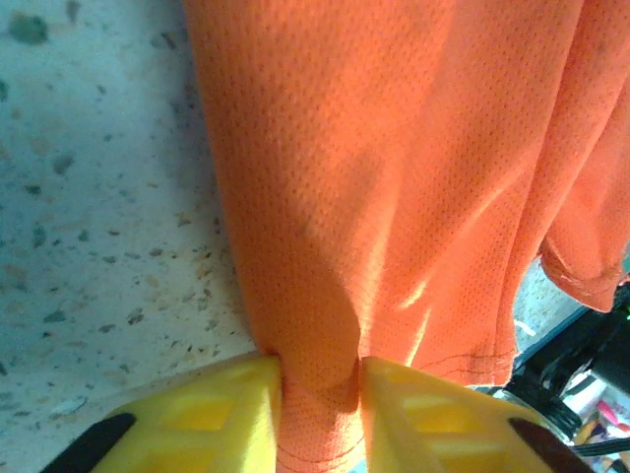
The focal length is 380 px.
farther from lens, pixel (403,389) or pixel (146,19):
Pixel (403,389).
front-most of pixel (86,321), pixel (388,238):
Pixel (86,321).
pixel (161,412) distance from lens:
7 centimeters.
pixel (51,351) depth value:
6 centimeters.
pixel (142,365) camera depth:
8 centimeters.
distance from pixel (51,351) to pixel (403,389):
6 centimeters.
